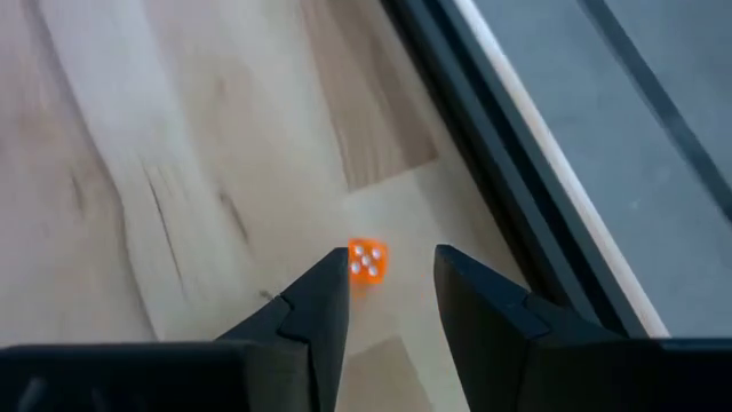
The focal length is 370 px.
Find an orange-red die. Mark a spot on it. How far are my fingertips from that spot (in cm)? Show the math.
Where the fingertips would meet: pixel (399, 268), depth ≈ 10.9 cm
Orange-red die: pixel (367, 250), depth ≈ 13.6 cm
Forward = object depth - fingertip depth = 13.6 - 10.9 = 2.7 cm
Right of the fingertips ≈ -0.9 cm
Down from the fingertips ≈ -0.2 cm
Total distance = sqrt(forward^2 + right^2 + down^2) = sqrt(2.7^2 + (-0.9)^2 + (-0.2)^2) = 2.9 cm
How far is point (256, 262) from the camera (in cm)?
13.3
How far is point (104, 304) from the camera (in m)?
0.125
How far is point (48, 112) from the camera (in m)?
0.140
